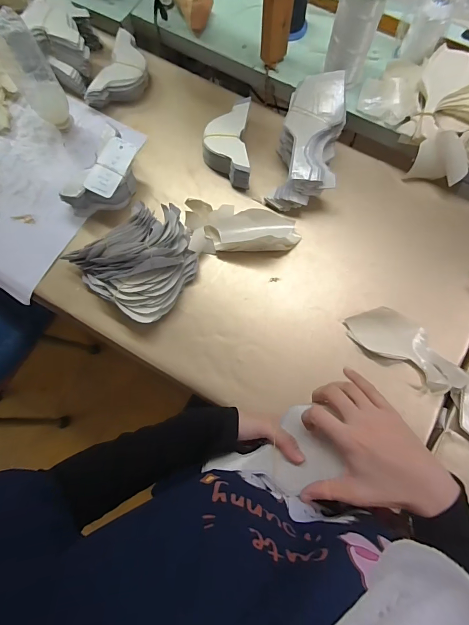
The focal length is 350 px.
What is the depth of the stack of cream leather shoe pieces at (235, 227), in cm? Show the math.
Edges: (185, 225), (300, 239)
True size ≈ 19.7 cm
Size in pixels = √((300 − 185)² + (239 − 225)²) = 116 px
Depth = focal length × true size ÷ size in pixels = 350 × 19.7 ÷ 116 = 59.4 cm
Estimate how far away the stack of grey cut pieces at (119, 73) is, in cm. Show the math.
Edges: (131, 34), (92, 107)
True size ≈ 16.0 cm
Size in pixels = √((131 − 92)² + (107 − 34)²) = 83 px
Depth = focal length × true size ÷ size in pixels = 350 × 16.0 ÷ 83 = 67.5 cm
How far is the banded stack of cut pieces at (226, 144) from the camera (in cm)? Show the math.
Edges: (244, 98), (244, 191)
True size ≈ 16.8 cm
Size in pixels = 191 − 98 = 93 px
Depth = focal length × true size ÷ size in pixels = 350 × 16.8 ÷ 93 = 63.2 cm
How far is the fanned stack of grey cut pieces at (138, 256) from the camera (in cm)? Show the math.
Edges: (82, 279), (180, 211)
True size ≈ 19.5 cm
Size in pixels = √((180 − 82)² + (279 − 211)²) = 119 px
Depth = focal length × true size ÷ size in pixels = 350 × 19.5 ÷ 119 = 57.4 cm
